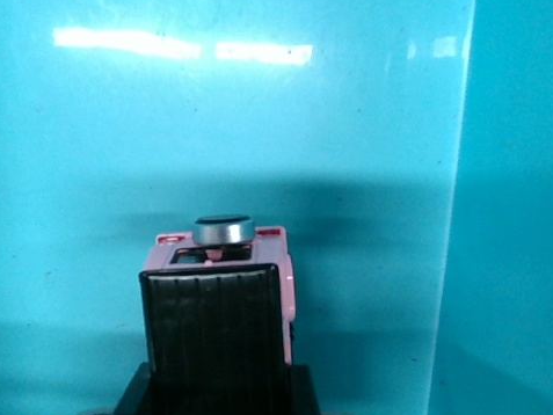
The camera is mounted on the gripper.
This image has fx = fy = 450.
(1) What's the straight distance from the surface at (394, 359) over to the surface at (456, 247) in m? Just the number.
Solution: 0.06
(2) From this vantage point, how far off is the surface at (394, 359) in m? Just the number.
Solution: 0.21
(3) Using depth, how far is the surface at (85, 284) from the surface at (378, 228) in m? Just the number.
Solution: 0.13
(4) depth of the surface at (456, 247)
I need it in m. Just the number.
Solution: 0.20
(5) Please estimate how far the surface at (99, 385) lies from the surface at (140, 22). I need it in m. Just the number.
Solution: 0.16
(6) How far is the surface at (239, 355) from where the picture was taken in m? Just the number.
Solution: 0.13
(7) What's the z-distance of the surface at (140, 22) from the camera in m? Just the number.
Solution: 0.18
